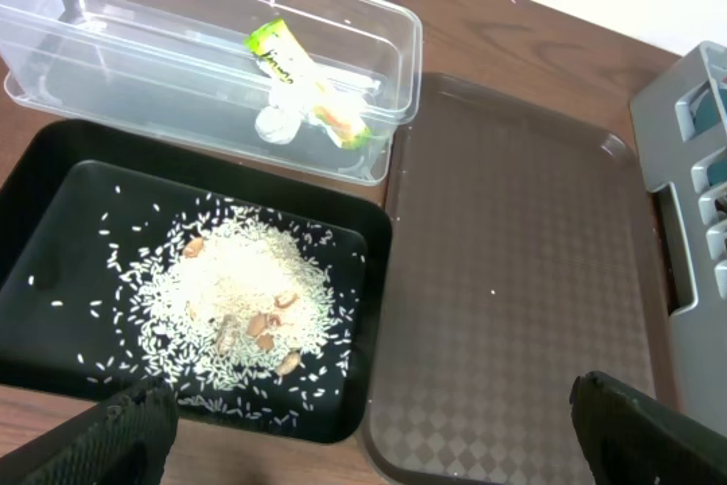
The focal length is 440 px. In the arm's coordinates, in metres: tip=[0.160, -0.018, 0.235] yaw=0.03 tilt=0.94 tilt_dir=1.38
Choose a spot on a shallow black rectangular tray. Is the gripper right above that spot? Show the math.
Shallow black rectangular tray: at (12, 342)
Going straight down, the gripper lands at: (270, 435)
Gap right in the picture ≈ -0.173 m
Gap up in the picture ≈ 0.052 m
Picture right, in the arm's axes = (cos(yaw), sin(yaw)) = (cos(0.03), sin(0.03)) = (1.000, 0.030)
Picture up, in the arm's axes = (-sin(yaw), cos(yaw)) = (-0.030, 1.000)
Move = gap right × picture right + gap up × picture up = -0.173 × (1.000, 0.030) + 0.052 × (-0.030, 1.000) = (-0.175, 0.047) m
Target = tip + move = (0.160, -0.018) + (-0.175, 0.047) = (-0.015, 0.029) m
Length of the move = √((-0.175)² + 0.047²) = 0.181 m
Lined up (within 0.02 m)? 0.181 ≥ 0.02, so no
